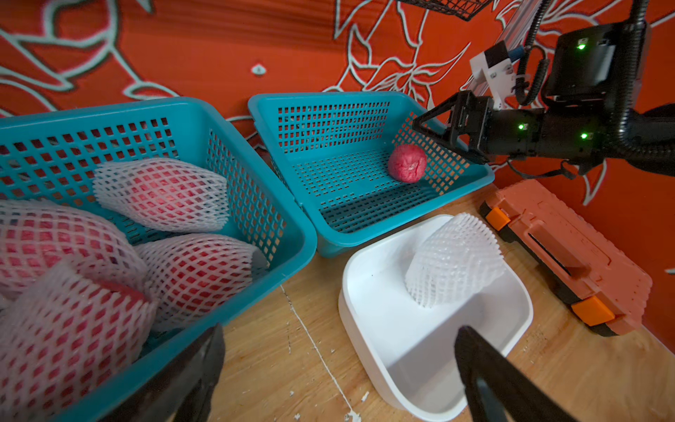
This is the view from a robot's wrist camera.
<question>Moving forward 800mm along where it's aimed, does the hand stay short of the teal basket at [331, 136]? Return a boolean.</question>
<answer>False</answer>
<question>Would the tool's pointing direction hit within 40mm of the teal basket at [331, 136]? Return a boolean.</question>
<answer>True</answer>
